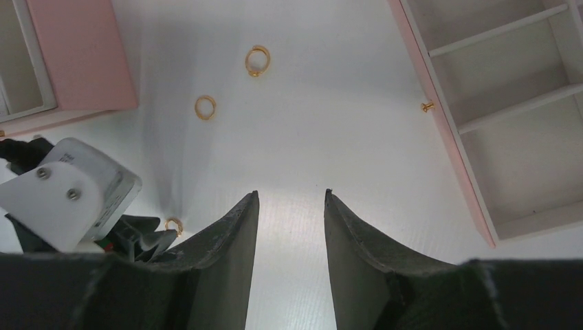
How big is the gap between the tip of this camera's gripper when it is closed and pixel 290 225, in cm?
13.3

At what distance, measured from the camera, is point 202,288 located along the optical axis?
5.5 centimetres

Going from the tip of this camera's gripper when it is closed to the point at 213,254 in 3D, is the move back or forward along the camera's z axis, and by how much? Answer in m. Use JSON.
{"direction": "back", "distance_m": 0.074}

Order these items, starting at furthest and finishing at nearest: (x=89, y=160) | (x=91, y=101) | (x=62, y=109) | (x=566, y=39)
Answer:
(x=91, y=101) → (x=62, y=109) → (x=566, y=39) → (x=89, y=160)

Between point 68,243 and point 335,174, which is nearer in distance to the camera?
point 68,243

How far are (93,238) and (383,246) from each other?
17.2 cm

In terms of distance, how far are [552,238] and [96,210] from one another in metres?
0.30

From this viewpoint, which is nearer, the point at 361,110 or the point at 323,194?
the point at 361,110

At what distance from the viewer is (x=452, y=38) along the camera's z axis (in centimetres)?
20.6

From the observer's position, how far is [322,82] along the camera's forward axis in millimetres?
242

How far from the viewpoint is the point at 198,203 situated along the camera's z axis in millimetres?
299

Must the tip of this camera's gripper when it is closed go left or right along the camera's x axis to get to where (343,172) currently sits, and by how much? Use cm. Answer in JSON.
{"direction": "right", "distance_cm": 4.4}

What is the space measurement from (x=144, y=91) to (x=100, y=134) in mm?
77

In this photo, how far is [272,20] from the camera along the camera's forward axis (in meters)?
0.24

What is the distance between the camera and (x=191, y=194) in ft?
0.98

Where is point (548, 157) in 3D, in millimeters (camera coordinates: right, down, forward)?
(180, -5, 207)

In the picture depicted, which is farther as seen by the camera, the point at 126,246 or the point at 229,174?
the point at 229,174

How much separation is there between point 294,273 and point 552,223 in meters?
0.21

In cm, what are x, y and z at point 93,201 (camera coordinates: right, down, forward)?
(-9.7, 1.7, 14.2)

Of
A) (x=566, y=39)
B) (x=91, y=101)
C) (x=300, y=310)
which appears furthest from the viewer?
(x=300, y=310)

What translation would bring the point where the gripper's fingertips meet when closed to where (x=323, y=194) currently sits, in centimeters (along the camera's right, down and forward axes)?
(2.8, 0.9, 11.2)

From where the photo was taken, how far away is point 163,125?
0.29 meters

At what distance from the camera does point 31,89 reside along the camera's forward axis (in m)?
0.24

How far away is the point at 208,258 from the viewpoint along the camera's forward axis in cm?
7.1

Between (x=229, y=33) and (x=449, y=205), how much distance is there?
0.23 metres

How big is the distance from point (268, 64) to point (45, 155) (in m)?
0.17

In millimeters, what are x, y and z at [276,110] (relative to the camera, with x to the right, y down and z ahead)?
(-16, -48, 257)
